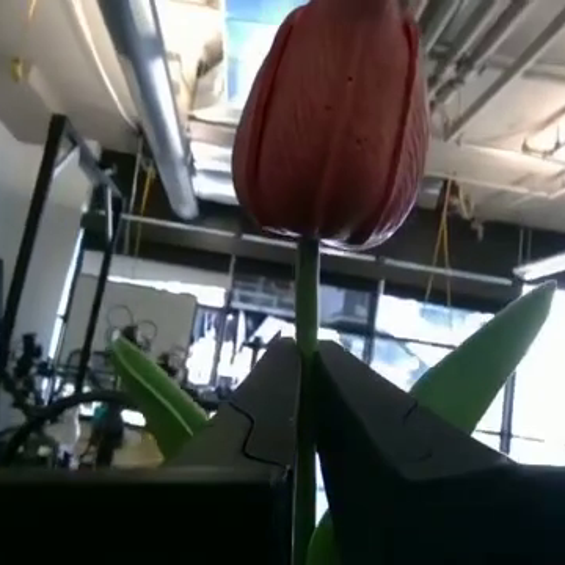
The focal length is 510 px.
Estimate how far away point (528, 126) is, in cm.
318.6
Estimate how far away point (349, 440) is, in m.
0.075
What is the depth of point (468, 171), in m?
3.761
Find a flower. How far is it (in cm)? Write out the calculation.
Pixel: (327, 126)
Endpoints: (247, 102), (429, 135)
Apparent span = √((429 - 247)² + (135 - 102)²) = 185 px
Actual span ≈ 3.8 cm
Distance from the camera = focal length · actual span / apparent span = 510 · 3.8 / 185 = 10.5 cm
